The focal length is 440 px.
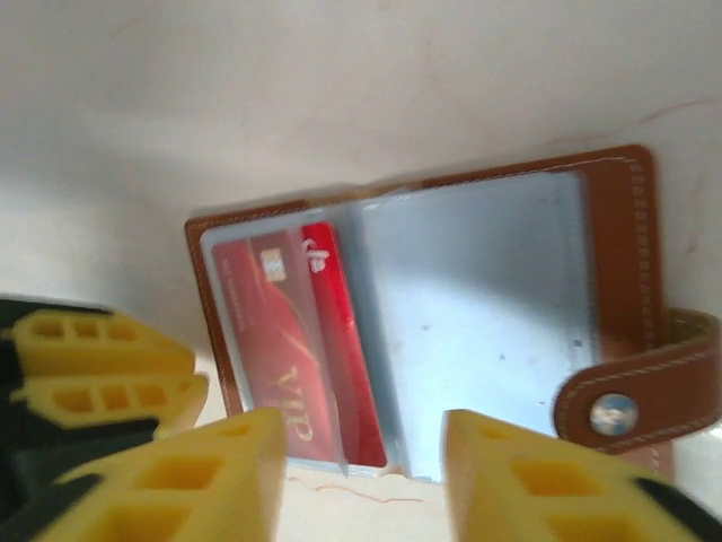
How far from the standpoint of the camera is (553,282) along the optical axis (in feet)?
0.397

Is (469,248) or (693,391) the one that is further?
(469,248)

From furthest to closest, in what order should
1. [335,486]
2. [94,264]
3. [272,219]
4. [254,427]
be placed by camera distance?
[94,264], [335,486], [272,219], [254,427]

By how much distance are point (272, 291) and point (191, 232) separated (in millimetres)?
53

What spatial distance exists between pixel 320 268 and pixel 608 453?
0.298ft

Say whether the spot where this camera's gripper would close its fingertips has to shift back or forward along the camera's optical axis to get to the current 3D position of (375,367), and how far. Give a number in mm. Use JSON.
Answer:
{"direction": "forward", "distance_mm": 55}

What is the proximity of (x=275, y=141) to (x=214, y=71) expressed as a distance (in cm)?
3.5

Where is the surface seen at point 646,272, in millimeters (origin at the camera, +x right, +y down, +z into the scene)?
(73, 0, 112)

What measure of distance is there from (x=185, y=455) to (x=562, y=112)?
4.65 inches

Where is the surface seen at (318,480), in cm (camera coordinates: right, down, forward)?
(-1.7, 8.8, 18.5)

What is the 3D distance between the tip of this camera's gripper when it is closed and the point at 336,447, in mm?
71

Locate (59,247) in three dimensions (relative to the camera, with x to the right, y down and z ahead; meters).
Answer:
(-0.154, -0.012, 0.226)

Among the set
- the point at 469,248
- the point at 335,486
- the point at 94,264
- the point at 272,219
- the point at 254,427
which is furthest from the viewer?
the point at 94,264

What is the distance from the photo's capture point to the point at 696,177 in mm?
108

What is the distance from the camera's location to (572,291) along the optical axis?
0.119m

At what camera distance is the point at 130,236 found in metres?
0.200

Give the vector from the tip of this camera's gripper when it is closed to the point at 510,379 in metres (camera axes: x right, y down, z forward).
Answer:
(0.043, -0.001, 0.037)

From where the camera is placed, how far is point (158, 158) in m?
0.182

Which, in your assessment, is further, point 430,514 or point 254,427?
point 430,514

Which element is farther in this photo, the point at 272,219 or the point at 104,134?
the point at 104,134

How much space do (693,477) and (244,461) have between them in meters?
0.128

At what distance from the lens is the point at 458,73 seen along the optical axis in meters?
0.126

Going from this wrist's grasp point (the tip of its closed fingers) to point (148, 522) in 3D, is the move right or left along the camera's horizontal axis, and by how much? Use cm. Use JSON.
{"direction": "left", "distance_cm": 2.9}

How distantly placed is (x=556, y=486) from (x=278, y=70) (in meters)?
0.142

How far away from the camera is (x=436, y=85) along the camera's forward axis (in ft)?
0.423

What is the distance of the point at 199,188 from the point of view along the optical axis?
17.6cm

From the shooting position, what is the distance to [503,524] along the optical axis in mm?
59
